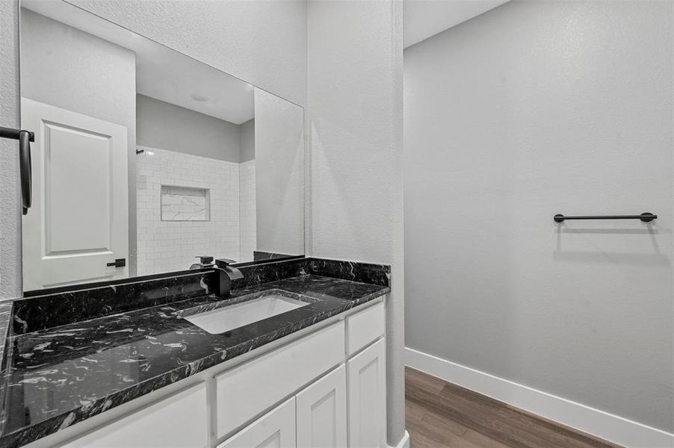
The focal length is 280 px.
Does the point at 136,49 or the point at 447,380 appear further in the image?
the point at 447,380

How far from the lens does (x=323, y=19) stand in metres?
1.67

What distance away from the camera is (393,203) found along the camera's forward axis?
4.61ft

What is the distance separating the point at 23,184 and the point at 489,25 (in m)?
2.50

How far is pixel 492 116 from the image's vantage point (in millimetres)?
1927

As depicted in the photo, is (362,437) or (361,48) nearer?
(362,437)

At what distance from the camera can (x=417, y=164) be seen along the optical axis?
2283 mm

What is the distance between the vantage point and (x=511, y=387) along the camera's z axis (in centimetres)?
185

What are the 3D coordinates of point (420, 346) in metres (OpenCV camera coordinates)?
(0.67, 0.99, 2.29)

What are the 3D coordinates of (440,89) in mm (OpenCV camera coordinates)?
(783, -1015, 2143)

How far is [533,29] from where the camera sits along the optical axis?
69.6 inches

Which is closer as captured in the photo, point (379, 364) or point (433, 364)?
point (379, 364)

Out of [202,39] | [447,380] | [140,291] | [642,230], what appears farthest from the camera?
[447,380]

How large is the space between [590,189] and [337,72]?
1.58m

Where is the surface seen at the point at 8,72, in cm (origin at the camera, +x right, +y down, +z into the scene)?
(-96, -44, 82)

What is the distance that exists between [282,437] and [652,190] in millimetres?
2044

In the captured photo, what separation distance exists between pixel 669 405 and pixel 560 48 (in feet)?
6.55

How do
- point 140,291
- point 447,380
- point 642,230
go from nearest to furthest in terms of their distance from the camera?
point 140,291, point 642,230, point 447,380

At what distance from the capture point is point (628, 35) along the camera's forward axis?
1492mm

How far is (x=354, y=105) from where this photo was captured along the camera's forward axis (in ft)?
5.01

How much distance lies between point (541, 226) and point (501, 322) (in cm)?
68

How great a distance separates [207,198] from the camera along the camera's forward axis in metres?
1.30

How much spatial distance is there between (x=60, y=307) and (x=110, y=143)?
56 cm
